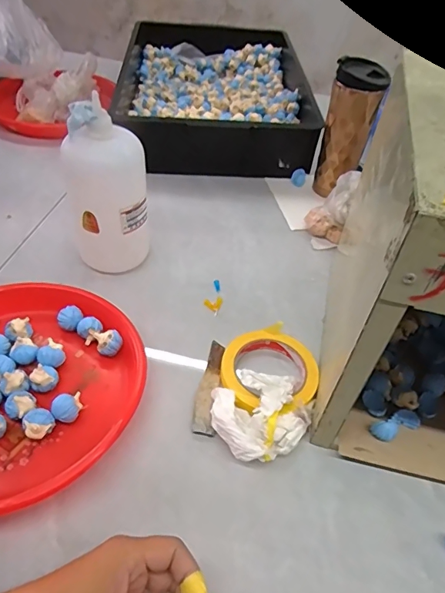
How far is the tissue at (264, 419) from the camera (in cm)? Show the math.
Edges: (210, 414), (310, 414)
Actual size ≈ 10.0 cm
Size in the image = 310 − 210 = 100 px
Focal length ≈ 450 px
Distance from the camera = focal length × actual size ÷ size in the image = 450 × 10.0 ÷ 100 = 45.0 cm
